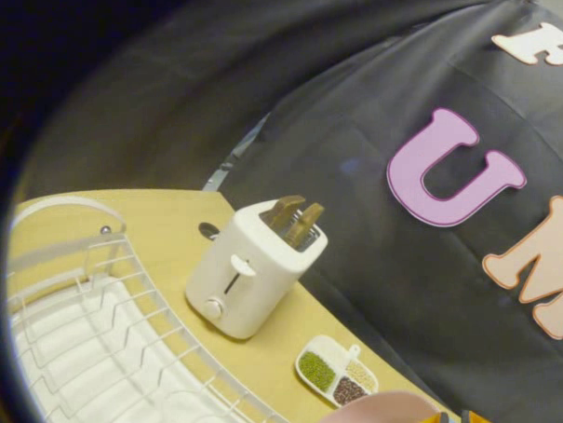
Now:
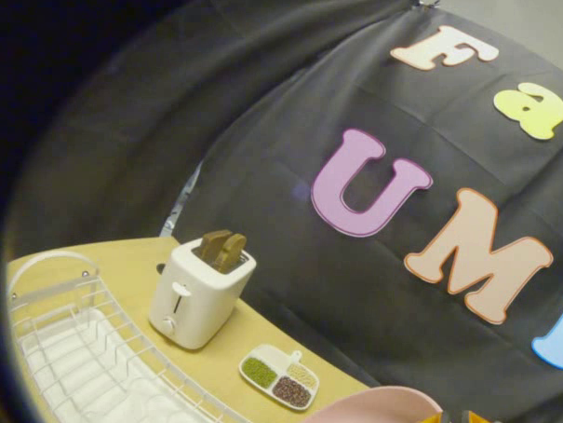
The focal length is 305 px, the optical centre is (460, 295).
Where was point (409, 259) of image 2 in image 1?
[488, 260]
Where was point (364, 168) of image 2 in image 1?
[452, 153]
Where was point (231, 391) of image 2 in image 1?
[284, 394]
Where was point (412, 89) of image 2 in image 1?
[513, 81]
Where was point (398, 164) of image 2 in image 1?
[492, 156]
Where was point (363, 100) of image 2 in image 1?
[458, 81]
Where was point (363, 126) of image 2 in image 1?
[456, 108]
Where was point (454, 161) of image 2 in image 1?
[549, 165]
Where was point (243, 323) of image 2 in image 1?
[296, 308]
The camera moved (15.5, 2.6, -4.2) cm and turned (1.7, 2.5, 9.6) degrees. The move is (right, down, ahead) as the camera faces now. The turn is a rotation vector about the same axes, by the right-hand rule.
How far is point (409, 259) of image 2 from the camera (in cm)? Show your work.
In image 1: (488, 260)
Lens distortion: too large to triangulate
Estimated depth ≈ 79.4 cm
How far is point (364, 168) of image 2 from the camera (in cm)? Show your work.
In image 1: (452, 153)
Lens distortion: too large to triangulate
Estimated depth ≈ 74.5 cm
